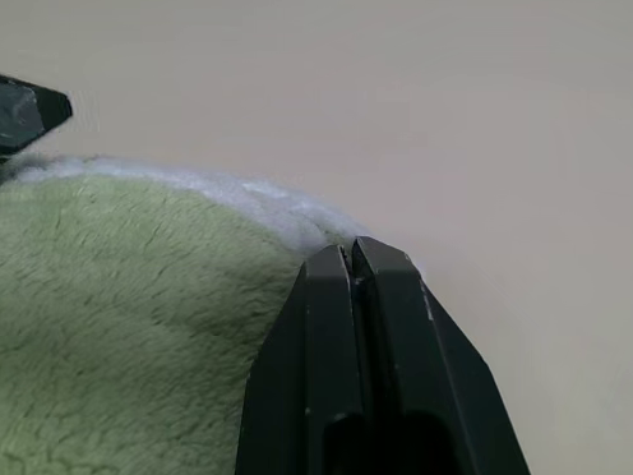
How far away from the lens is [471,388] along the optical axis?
0.208 ft

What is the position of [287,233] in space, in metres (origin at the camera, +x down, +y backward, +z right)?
(-0.001, -0.101, -0.006)

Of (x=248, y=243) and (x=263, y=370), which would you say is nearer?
(x=263, y=370)

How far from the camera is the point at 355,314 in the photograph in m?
0.07

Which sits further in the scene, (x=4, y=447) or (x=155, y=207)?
(x=155, y=207)

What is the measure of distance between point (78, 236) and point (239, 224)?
0.03 metres

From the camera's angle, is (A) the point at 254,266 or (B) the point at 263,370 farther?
(A) the point at 254,266

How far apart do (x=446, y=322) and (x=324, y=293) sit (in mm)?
17

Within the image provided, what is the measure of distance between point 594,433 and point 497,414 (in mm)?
52

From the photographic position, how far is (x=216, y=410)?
0.07 meters

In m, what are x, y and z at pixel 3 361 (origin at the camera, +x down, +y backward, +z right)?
(0.019, -0.073, -0.047)

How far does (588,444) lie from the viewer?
0.321 feet

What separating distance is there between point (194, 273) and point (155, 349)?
17 mm

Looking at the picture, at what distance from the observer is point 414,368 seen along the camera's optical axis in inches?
2.45

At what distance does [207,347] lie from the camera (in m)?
0.08

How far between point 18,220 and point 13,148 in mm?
14

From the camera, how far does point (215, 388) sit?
0.246 feet

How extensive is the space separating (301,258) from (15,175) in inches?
2.50

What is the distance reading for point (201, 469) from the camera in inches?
2.63

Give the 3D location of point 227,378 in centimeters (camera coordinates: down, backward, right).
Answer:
(2.2, -7.6, -1.3)

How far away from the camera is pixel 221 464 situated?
0.221 feet
